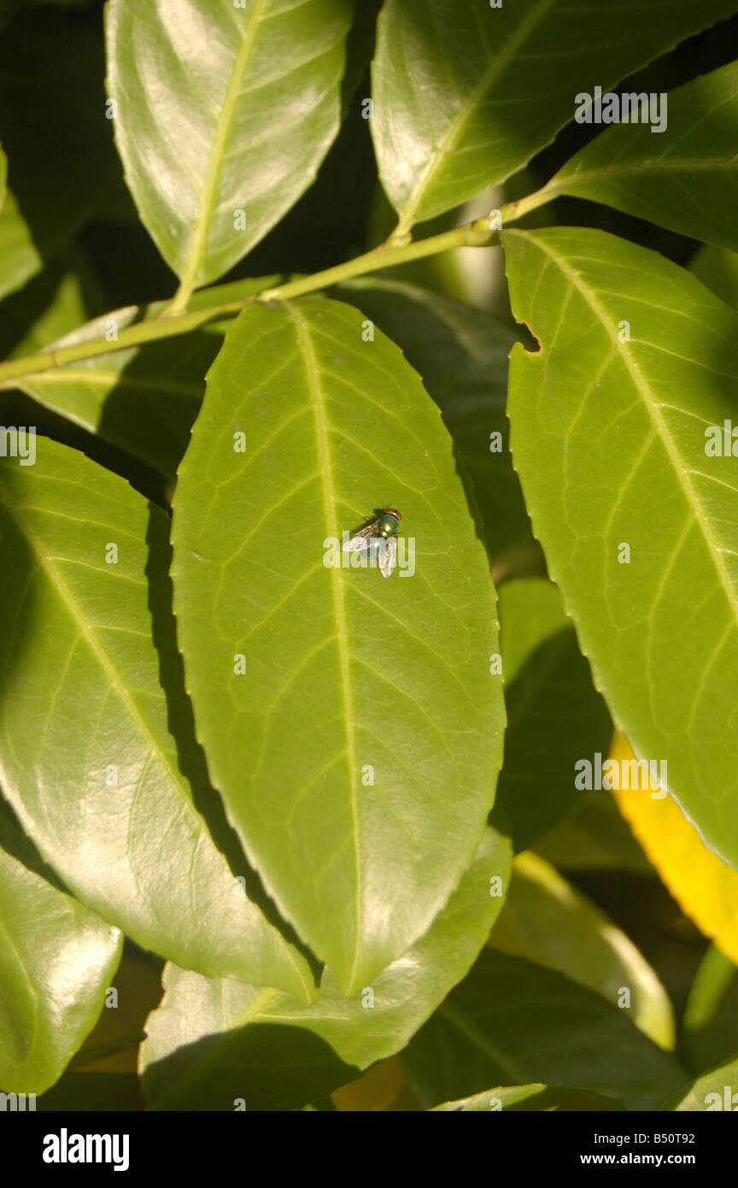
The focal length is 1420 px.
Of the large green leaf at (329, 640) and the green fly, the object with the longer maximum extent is the large green leaf.
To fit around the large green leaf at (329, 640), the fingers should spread 4 cm.
